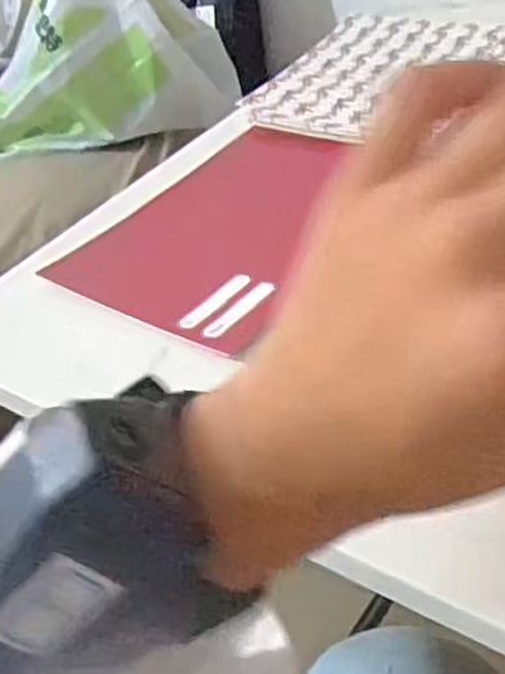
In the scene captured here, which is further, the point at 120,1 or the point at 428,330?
the point at 120,1

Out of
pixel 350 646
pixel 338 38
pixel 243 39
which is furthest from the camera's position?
pixel 243 39

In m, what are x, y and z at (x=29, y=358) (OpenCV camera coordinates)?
(-0.141, 0.014, 0.472)

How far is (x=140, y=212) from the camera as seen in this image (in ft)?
1.879

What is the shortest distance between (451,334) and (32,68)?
34.18 inches

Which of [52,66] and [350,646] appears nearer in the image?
[350,646]

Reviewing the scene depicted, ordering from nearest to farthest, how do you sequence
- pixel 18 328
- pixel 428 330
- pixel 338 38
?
pixel 428 330 → pixel 18 328 → pixel 338 38

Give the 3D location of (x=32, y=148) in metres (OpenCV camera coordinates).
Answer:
(-0.270, -0.231, 0.925)

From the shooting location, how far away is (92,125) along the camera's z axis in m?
0.920

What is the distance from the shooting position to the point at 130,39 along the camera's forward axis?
0.847m

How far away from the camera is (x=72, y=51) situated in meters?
0.859

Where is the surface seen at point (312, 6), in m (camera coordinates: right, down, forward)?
(0.081, -0.440, 1.002)

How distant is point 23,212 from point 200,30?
0.314 metres

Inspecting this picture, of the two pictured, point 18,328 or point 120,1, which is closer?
point 18,328

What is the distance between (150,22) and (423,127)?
2.484ft

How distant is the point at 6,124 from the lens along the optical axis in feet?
3.031

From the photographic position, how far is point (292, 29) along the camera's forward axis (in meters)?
1.023

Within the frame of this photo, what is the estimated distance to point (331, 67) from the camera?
28.42 inches

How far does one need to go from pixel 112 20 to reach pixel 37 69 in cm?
11.8

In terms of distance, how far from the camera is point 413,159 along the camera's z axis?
0.155m

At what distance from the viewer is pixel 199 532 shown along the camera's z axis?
0.161 metres

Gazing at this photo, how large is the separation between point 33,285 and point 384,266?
1.346 feet
